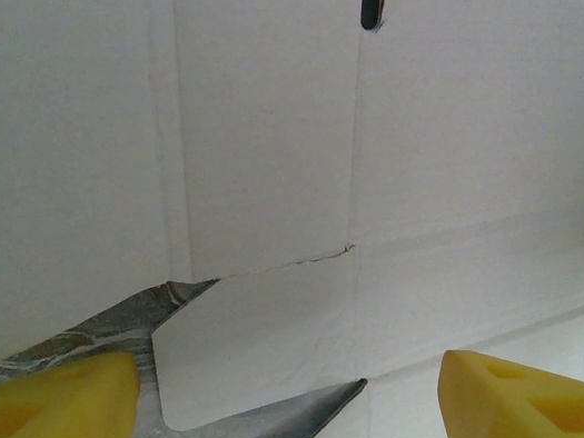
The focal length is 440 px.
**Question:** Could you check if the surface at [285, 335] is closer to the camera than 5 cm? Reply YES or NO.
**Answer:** NO.

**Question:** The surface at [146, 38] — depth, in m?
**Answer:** Roughly 0.08 m from the viewpoint.

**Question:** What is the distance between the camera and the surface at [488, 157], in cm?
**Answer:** It's about 12 cm away.

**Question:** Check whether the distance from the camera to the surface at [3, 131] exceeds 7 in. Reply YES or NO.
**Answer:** NO.

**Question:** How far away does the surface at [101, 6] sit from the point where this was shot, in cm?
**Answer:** That's 8 cm.

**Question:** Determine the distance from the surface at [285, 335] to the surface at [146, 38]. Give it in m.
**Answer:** About 0.07 m apart.

